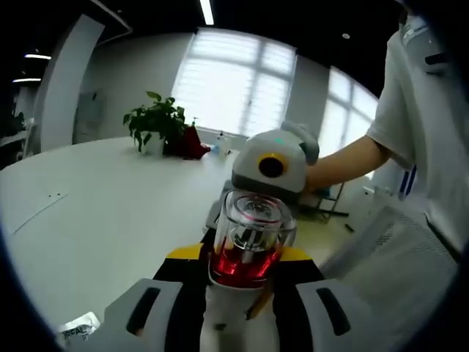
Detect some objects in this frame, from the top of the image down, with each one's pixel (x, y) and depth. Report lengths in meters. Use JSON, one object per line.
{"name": "green potted plant", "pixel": [158, 125], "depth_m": 0.677}
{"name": "red bag", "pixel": [190, 147], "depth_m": 0.882}

